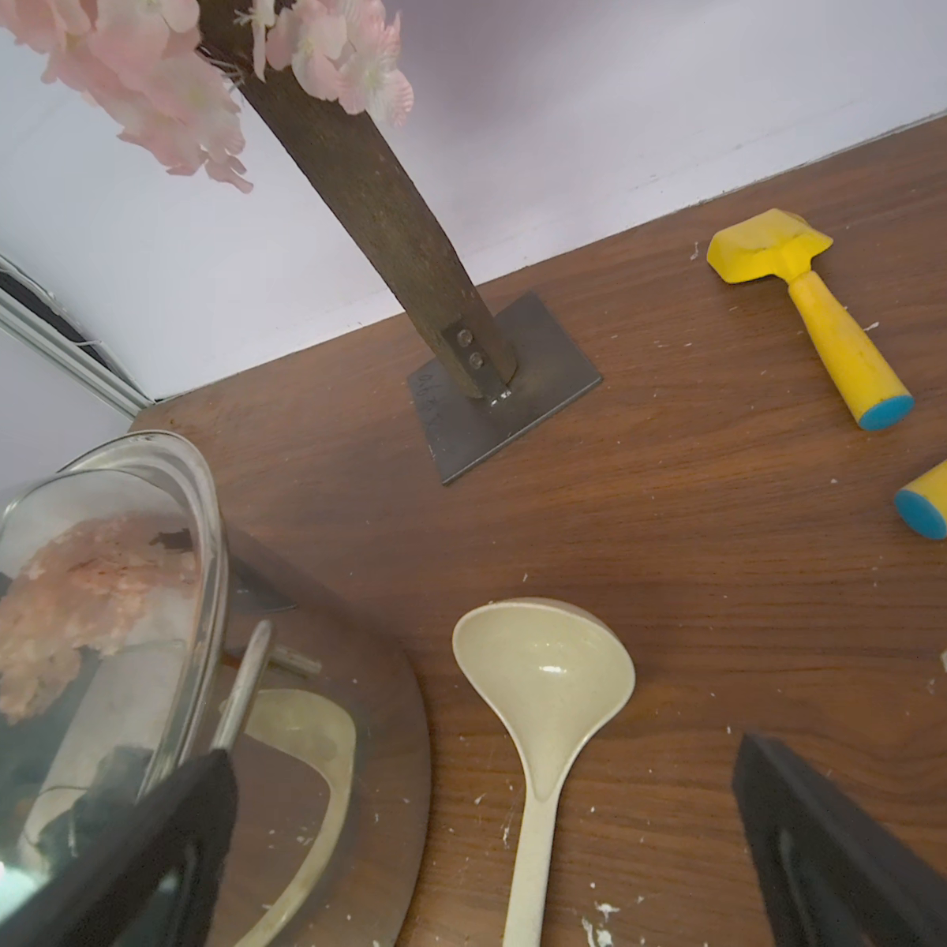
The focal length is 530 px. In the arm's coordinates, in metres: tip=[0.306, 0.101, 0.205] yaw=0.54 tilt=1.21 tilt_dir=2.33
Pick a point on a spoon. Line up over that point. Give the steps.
Spoon: pixel (547, 681)
Spot straight below the gripper: (698, 879)
Gap right in the picture ≈ -0.050 m
Gap up in the picture ≈ 0.079 m
Picture right, in the arm's axes = (cos(yaw), sin(yaw)) = (cos(0.54), sin(0.54)) = (0.858, 0.514)
Picture up, in the arm's axes = (-sin(yaw), cos(yaw)) = (-0.514, 0.858)
Move = gap right * picture right + gap up * picture up = -0.050 * (0.858, 0.514) + 0.079 * (-0.514, 0.858) = (-0.084, 0.042) m
Target = tip + move = (0.306, 0.101) + (-0.084, 0.042) = (0.222, 0.143) m
Length of the move = sqrt((-0.084)^2 + 0.042^2) = 0.094 m
Lined up before the move (within 0.02 m)? 0.094 >= 0.02, so no
